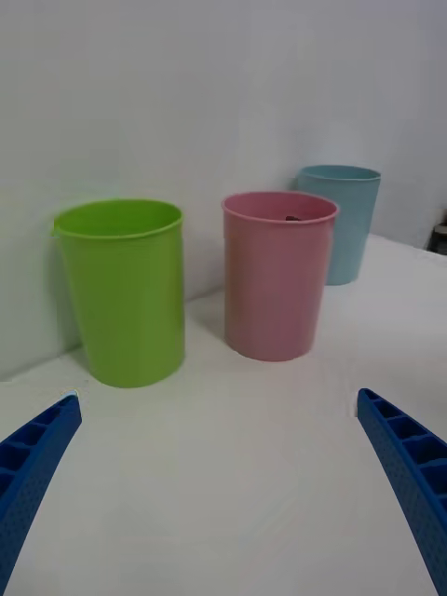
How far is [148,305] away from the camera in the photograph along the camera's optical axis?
0.462 metres

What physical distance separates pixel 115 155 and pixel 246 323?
0.309m

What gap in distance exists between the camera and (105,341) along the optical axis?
0.481m

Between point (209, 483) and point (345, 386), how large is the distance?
0.791ft

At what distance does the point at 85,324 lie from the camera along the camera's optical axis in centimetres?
48.4

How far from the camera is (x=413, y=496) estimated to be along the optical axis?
3.92 inches

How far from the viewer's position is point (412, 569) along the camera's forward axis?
0.311 meters

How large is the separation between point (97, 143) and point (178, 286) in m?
0.225

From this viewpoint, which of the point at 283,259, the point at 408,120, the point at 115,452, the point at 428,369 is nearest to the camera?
the point at 115,452

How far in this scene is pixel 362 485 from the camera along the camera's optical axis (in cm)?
38.3

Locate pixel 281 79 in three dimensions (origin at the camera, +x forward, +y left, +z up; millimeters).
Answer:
(672, -110, 408)

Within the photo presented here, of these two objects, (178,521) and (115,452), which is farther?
(115,452)

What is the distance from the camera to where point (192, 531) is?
1.135ft

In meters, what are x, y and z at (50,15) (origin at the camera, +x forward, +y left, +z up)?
(0.413, 0.195, 0.324)

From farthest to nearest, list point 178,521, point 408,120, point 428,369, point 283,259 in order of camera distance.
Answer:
point 408,120 → point 428,369 → point 283,259 → point 178,521

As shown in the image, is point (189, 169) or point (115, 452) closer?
point (115, 452)

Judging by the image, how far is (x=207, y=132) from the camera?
1.995 feet

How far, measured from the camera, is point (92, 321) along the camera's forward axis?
1.551 feet

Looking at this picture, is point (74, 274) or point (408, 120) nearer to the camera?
point (74, 274)

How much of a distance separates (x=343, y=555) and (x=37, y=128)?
564mm

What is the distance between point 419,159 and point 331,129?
55.1 centimetres

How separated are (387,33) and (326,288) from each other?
608 mm

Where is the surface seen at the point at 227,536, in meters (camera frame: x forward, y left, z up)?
(0.340, -0.005, -0.222)
